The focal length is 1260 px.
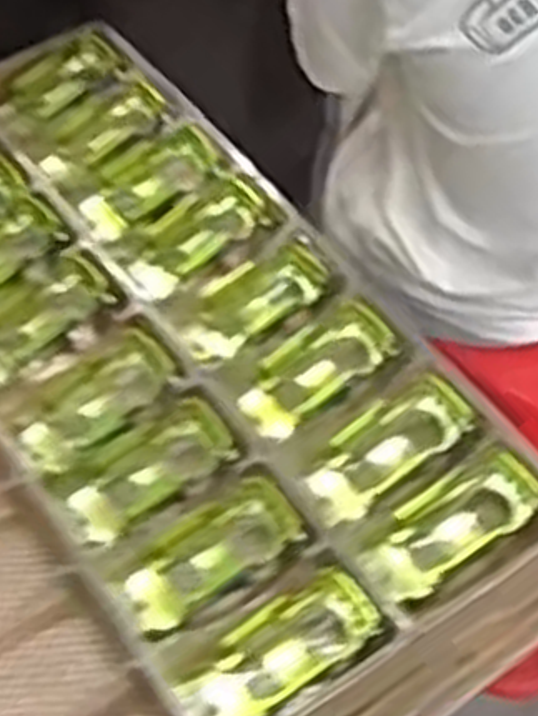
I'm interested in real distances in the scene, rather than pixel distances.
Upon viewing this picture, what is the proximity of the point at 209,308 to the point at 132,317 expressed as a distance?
6.3cm

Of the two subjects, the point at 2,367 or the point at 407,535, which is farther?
the point at 2,367

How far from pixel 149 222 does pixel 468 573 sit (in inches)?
15.50

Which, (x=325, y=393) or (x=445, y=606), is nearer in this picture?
(x=445, y=606)

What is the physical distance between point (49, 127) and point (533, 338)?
19.14 inches

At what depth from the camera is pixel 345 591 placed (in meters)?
0.831

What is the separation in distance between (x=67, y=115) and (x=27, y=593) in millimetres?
470

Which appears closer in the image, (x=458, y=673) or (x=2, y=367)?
(x=458, y=673)

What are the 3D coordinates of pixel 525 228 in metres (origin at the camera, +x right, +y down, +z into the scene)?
(0.200, -0.102, 1.008)

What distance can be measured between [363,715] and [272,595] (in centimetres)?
9.7

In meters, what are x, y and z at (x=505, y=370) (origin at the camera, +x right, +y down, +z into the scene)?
(0.217, 0.011, 1.188)

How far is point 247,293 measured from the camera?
1.002m

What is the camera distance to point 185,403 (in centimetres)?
92.5

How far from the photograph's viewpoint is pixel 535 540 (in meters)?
0.860

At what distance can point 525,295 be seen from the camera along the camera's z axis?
108.6cm

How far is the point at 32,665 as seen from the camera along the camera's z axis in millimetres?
834

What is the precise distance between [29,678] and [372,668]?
0.224m

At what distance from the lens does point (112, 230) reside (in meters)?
1.047

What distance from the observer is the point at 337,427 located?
93.5 cm

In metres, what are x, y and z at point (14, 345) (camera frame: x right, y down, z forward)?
(-0.203, -0.010, 0.991)

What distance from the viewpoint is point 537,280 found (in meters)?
1.061
